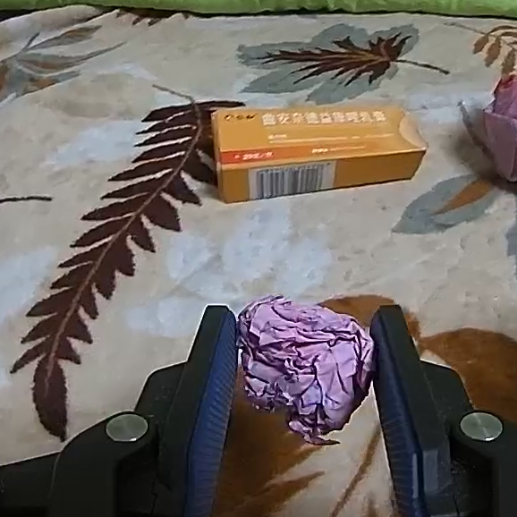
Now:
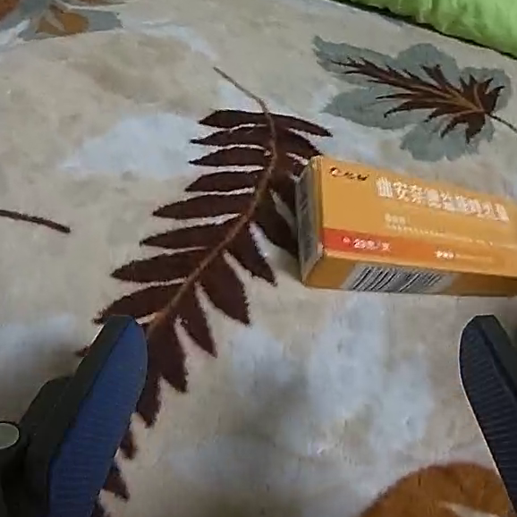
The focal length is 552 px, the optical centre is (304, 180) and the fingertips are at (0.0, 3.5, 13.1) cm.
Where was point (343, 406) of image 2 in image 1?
[252, 270]
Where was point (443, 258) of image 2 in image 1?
[319, 153]
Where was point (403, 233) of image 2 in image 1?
[285, 143]
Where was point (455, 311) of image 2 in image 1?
[353, 197]
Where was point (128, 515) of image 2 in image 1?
[91, 352]
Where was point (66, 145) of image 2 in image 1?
[45, 152]
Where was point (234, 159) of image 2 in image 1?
[169, 137]
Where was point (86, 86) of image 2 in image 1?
[56, 115]
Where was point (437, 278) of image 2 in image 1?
[320, 169]
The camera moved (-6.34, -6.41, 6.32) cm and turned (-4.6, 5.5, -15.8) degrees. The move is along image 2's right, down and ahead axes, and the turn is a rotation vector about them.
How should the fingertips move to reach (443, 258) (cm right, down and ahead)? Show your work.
In image 1: (319, 153)
Lens distortion: small
Without the rotation = (319, 153) rotated by (4.6, -5.5, 15.8) degrees = (279, 107)
Parallax in x = 279 - 443 = -164 px
Pixels from centre = 279 - 304 = -25 px
Depth = (focal length · move right - pixels from centre · move ahead) / parallax = (552 · (-6.34) - (-25) · 6.32) / (-164) = (-3499.68 - (-158)) / (-164) = -3341.68 / (-164) = 20.4 cm
Right of the camera ≈ 5.3 cm
Down from the camera ≈ 3.0 cm
From the fingertips = (right, down, depth) - fingertips = (5.3, 3.0, 20.4) - (0.0, 3.5, 13.1) = (5.3, -0.5, 7.3) cm
Between the fingers? no
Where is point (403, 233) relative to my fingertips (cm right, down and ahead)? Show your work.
In image 1: (285, 143)
Lens distortion: small
Without the rotation = (285, 143) rotated by (4.6, -5.5, 15.8) degrees = (249, 87)
Parallax in x = 249 - 403 = -154 px
Pixels from centre = 249 - 304 = -55 px
Depth = (focal length · move right - pixels from centre · move ahead) / parallax = (552 · (-6.34) - (-55) · 6.32) / (-154) = (-3499.68 - (-347.6)) / (-154) = -3152.08 / (-154) = 20.5 cm
Right of the camera = (x - centre x) · depth / focal length = (403 - 304) · 20.5 / 552 = 3.7 cm
Down from the camera = (y - centre y) · depth / focal length = (233 - 180) · 20.5 / 552 = 2.0 cm
From the fingertips = (right, down, depth) - fingertips = (3.7, 2.0, 20.5) - (0.0, 3.5, 13.1) = (3.7, -1.5, 7.4) cm
Between the fingers? no
